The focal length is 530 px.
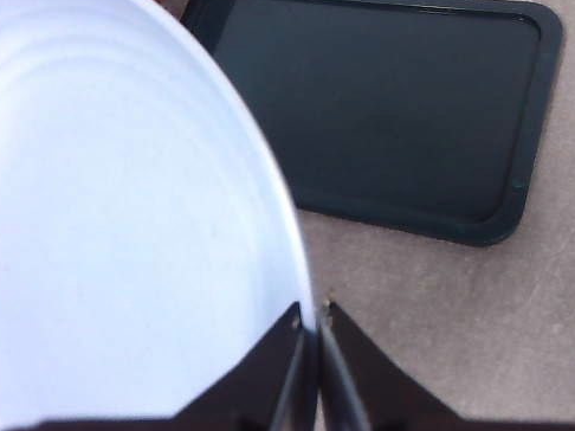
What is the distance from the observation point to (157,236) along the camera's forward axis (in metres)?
0.161

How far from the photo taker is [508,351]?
0.928 feet

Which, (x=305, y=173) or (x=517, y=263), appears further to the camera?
(x=305, y=173)

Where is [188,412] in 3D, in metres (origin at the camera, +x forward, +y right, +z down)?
(0.082, -0.015, 0.030)

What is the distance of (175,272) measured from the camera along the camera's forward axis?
0.525 feet

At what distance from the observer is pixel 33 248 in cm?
18.0

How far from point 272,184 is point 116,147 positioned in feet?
0.192

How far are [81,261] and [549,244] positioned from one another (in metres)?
0.244

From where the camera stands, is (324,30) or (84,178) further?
(324,30)

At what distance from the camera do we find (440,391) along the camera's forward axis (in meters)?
0.286

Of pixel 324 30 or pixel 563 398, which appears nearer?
pixel 563 398

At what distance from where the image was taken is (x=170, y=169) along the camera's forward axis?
154 millimetres

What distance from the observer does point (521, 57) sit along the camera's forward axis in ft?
1.082

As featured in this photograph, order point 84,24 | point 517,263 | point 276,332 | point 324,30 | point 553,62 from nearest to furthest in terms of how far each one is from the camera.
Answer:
point 276,332 < point 84,24 < point 517,263 < point 553,62 < point 324,30

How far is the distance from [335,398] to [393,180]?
23.9 centimetres

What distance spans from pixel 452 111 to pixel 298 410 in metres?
0.266

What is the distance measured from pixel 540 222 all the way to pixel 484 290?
5.1cm

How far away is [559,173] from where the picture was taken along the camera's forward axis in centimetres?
30.4

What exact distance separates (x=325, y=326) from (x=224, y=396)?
3.3 centimetres

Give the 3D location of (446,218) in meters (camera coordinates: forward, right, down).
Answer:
(0.310, 0.094, 0.002)

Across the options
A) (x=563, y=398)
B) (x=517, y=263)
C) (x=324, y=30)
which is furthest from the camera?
(x=324, y=30)

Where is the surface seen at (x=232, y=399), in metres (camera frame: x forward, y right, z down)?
(0.085, -0.009, 0.029)

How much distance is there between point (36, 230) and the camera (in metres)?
0.179
